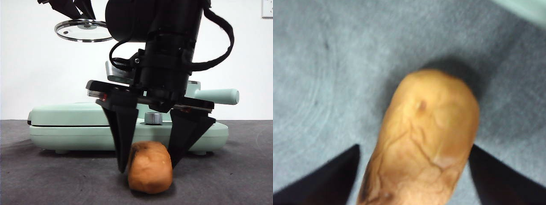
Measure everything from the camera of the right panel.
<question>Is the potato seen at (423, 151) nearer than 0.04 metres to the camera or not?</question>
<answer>no</answer>
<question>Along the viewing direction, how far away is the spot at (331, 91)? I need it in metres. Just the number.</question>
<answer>0.142</answer>
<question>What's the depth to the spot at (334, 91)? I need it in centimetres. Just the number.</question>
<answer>14.1</answer>
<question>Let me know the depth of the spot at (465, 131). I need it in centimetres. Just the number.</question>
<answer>9.3</answer>
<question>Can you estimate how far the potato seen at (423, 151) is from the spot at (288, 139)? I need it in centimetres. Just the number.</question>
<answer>11.6</answer>
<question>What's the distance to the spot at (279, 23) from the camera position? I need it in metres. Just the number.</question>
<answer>0.135</answer>
